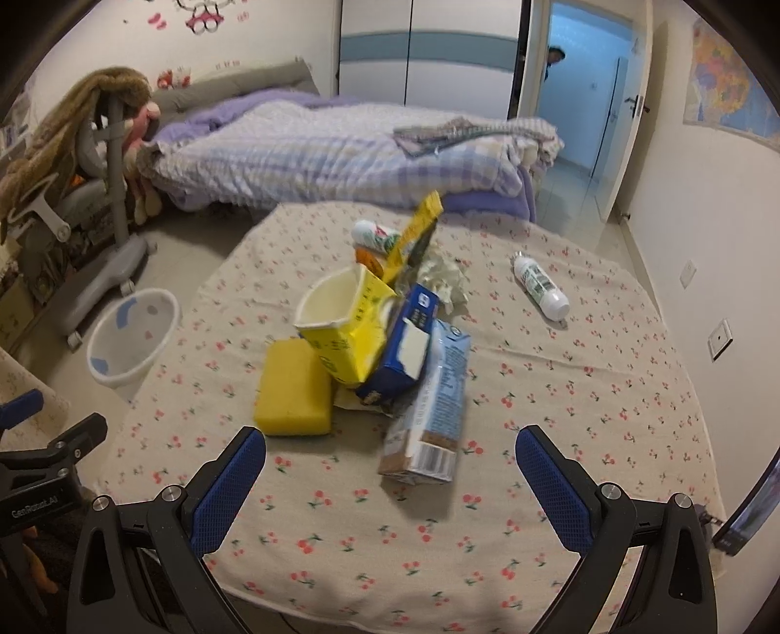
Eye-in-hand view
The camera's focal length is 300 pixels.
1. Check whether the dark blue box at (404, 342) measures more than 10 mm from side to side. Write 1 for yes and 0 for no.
1
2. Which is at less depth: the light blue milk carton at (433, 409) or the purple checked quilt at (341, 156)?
For the light blue milk carton at (433, 409) versus the purple checked quilt at (341, 156), closer to the camera is the light blue milk carton.
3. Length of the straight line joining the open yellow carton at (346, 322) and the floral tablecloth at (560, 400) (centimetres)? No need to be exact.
Taking depth into account, the open yellow carton at (346, 322) and the floral tablecloth at (560, 400) are 23 cm apart.
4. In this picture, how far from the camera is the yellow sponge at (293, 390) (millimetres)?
The yellow sponge at (293, 390) sits 228 mm from the camera.
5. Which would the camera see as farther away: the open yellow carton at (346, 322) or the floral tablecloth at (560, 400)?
Between the open yellow carton at (346, 322) and the floral tablecloth at (560, 400), the one lying at greater depth is the floral tablecloth.
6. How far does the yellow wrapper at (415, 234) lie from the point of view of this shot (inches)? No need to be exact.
Relative to the camera, the yellow wrapper at (415, 234) sits at a depth of 13 in.
